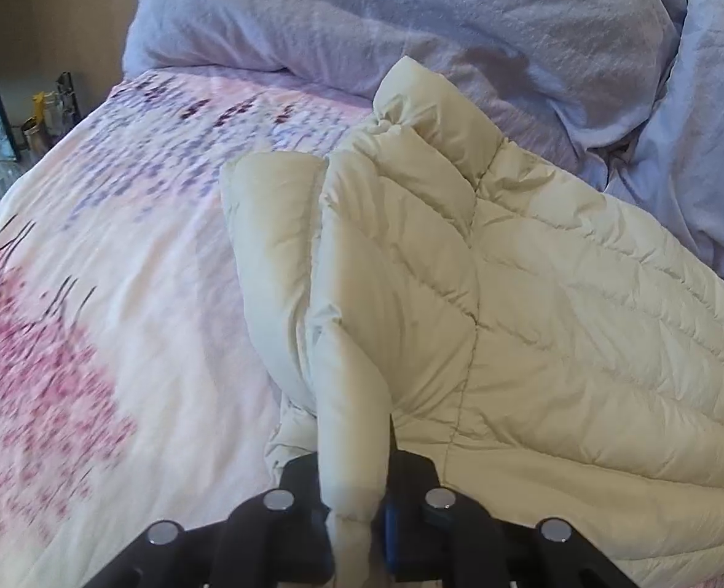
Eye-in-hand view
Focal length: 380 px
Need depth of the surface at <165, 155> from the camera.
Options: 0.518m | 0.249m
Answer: 0.249m
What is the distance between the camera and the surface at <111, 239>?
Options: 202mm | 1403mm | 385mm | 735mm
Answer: 202mm
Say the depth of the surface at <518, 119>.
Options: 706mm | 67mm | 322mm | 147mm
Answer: 322mm
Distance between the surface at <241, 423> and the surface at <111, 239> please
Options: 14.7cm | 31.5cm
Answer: 14.7cm
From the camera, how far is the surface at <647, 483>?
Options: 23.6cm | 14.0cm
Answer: 14.0cm
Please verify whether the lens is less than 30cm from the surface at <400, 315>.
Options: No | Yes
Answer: Yes
